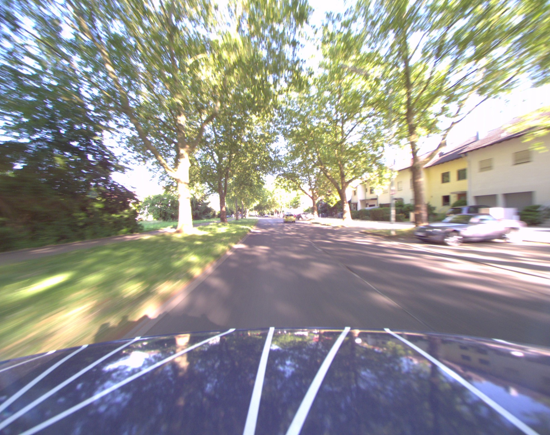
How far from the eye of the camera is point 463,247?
9.39 meters

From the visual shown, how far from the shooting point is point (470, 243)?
8868 millimetres

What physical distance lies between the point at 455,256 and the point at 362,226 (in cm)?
1371

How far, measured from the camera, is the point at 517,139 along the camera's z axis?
17.7 meters

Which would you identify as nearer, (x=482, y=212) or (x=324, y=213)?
(x=482, y=212)

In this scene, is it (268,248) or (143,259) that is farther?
(268,248)

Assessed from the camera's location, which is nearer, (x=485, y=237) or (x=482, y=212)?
(x=485, y=237)

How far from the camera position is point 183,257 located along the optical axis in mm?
8061

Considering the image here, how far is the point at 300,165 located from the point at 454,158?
1886 centimetres

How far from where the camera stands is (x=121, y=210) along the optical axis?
19009 millimetres

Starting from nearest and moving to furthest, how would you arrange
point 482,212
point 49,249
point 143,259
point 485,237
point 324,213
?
1. point 143,259
2. point 485,237
3. point 49,249
4. point 482,212
5. point 324,213

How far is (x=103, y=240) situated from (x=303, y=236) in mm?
12727

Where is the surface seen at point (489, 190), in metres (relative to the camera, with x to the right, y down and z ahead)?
(18.97, -2.35, 20.05)

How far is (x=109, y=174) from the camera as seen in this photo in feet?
59.2

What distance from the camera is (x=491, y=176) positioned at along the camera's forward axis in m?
19.7

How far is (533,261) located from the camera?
6.76 metres

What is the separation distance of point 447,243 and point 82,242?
59.0ft

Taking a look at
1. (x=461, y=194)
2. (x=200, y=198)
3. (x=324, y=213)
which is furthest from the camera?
(x=200, y=198)

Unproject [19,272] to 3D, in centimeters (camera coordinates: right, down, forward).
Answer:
(-708, 151, 610)

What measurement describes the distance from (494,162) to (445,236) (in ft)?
56.0

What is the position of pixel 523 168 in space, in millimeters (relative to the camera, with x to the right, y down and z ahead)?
(19092, -3754, 17398)

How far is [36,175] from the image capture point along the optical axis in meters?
12.0

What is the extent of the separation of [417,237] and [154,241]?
43.8 feet
